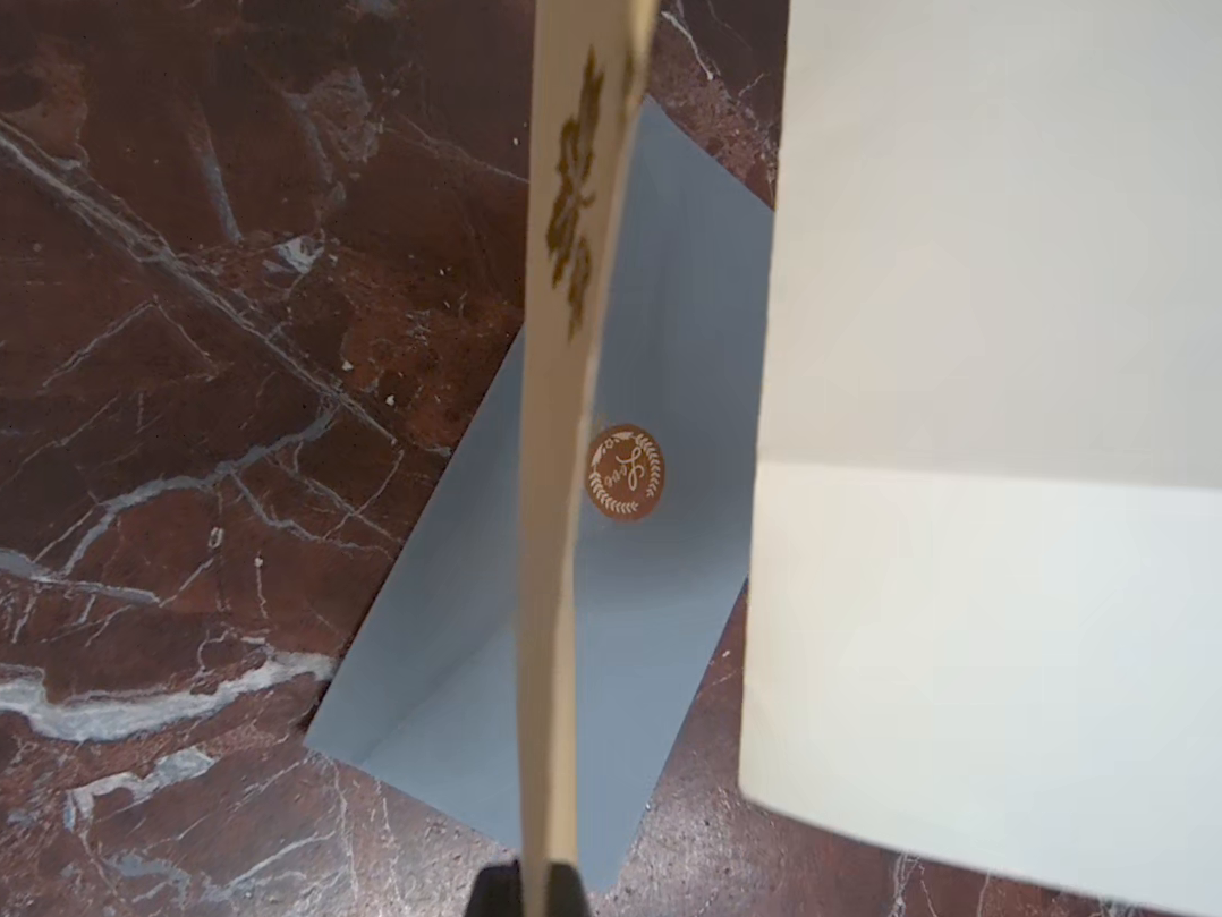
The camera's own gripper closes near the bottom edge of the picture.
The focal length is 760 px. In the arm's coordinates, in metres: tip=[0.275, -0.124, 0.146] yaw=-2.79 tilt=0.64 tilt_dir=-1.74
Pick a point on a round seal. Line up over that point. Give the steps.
Round seal: pixel (628, 472)
Going straight down, the gripper lands at: (370, 694)
Gap right in the image: about 0.083 m
Gap up in the image: about 0.062 m
Image right, in the arm's axes = (cos(yaw), sin(yaw)) = (cos(-2.79), sin(-2.79)) = (-0.939, -0.344)
Image up, in the arm's axes = (-sin(yaw), cos(yaw)) = (0.344, -0.939)
Move = gap right * image right + gap up * image up = 0.083 * (-0.939, -0.344) + 0.062 * (0.344, -0.939) = (-0.057, -0.087) m
New position = tip + move = (0.275, -0.124) + (-0.057, -0.087) = (0.218, -0.211) m
Length of the move = sqrt((-0.057)^2 + (-0.087)^2) = 0.104 m
Already lined up (within 0.02 m)? 0.104 >= 0.02, so no
